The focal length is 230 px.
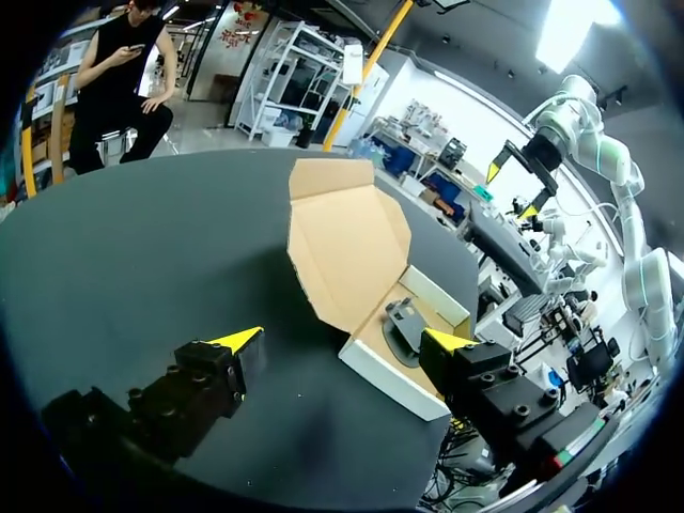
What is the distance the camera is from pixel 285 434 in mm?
139

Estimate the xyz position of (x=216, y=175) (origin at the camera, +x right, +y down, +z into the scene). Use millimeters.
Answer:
(-247, -146, 371)

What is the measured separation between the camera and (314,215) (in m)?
0.215

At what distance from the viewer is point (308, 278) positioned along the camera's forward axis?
0.582ft

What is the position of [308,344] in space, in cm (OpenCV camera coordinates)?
(-3.7, 9.9, 22.1)

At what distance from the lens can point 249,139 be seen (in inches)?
103.52

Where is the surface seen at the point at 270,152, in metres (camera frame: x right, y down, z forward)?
(-0.204, -0.276, 0.565)

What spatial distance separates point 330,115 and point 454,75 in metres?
2.793

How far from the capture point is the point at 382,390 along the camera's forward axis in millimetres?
211

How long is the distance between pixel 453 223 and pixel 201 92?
17.537 ft

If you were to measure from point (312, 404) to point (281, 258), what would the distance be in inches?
7.50

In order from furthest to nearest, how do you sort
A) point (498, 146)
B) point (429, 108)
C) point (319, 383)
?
point (429, 108) > point (498, 146) > point (319, 383)

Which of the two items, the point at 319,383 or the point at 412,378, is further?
the point at 412,378

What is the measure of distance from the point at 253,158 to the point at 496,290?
221.8cm

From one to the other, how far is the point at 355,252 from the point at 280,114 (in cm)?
329.5

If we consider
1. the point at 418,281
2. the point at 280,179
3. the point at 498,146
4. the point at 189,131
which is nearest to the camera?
the point at 418,281

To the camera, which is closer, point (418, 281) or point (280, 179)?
point (418, 281)

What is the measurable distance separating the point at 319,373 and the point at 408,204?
2.154 ft

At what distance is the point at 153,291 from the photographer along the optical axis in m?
0.170

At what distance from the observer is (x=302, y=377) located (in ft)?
0.623

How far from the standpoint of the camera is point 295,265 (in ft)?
0.549

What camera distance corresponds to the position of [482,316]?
1.555m

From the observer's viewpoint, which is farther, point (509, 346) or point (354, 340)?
point (509, 346)
